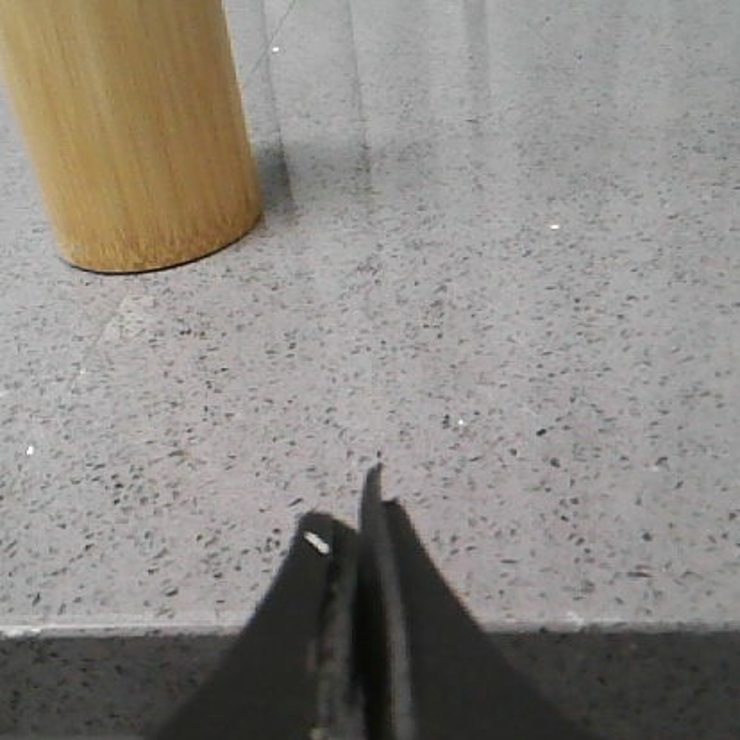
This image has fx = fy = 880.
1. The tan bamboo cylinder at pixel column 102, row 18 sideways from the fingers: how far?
8 centimetres to the left
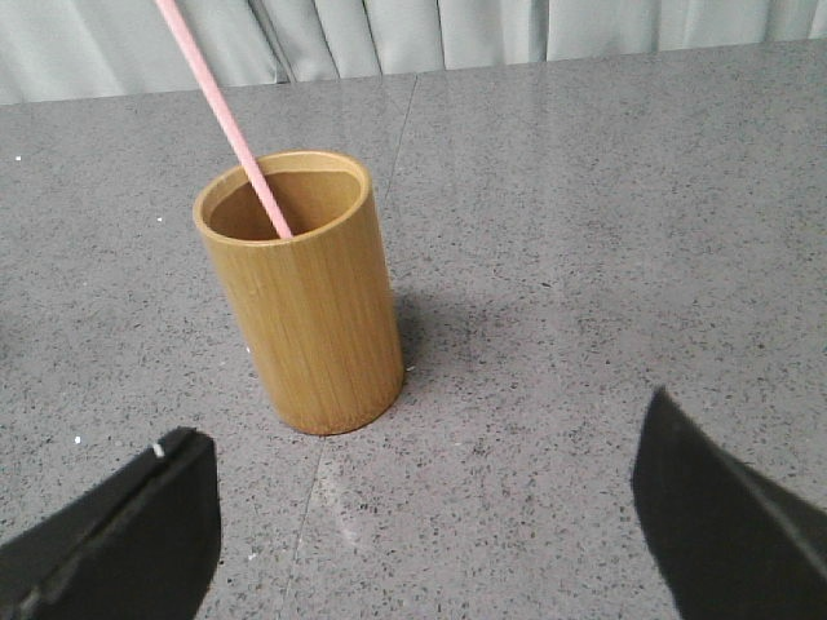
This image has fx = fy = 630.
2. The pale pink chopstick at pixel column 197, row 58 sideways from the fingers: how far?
10 centimetres to the left
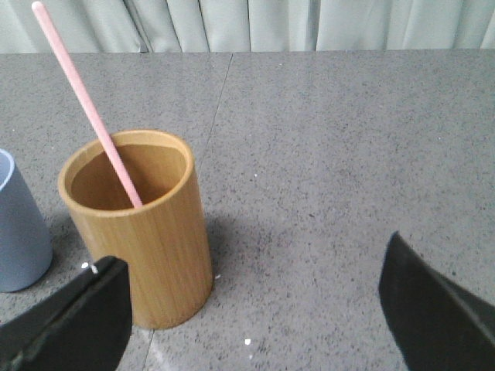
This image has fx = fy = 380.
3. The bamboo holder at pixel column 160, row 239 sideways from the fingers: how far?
5 centimetres to the left
